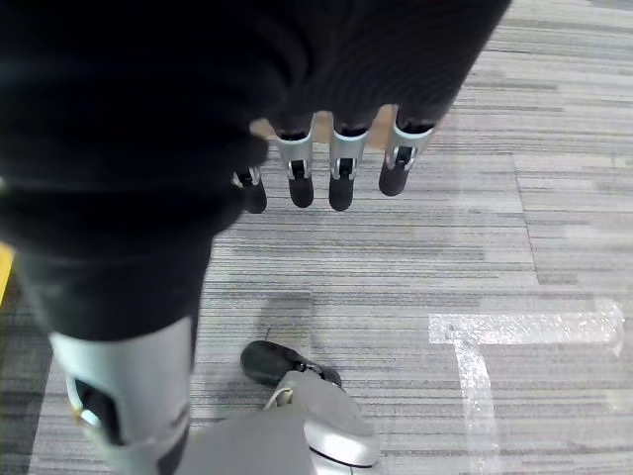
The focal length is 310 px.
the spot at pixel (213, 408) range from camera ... 20.3 in
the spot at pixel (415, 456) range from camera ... 20.0 in
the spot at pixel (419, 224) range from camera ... 24.7 in
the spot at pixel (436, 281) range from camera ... 23.3 in
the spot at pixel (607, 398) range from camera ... 21.0 in
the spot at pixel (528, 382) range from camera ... 21.3 in
